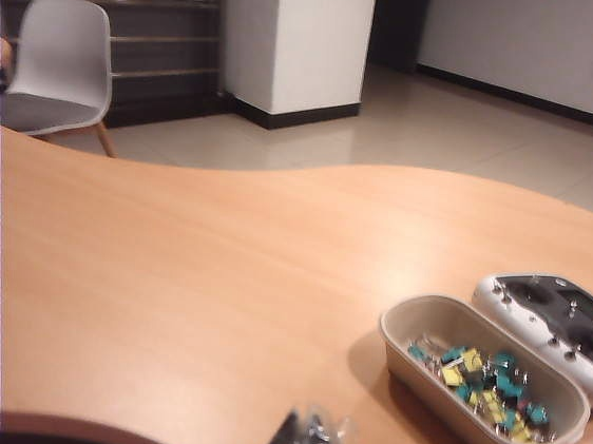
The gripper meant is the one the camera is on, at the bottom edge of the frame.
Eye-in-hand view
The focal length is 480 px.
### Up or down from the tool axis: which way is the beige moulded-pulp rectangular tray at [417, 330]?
down

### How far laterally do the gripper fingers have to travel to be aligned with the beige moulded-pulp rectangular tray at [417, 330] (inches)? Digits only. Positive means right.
3.1

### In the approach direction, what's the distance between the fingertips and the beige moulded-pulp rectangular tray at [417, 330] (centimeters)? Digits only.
32.2

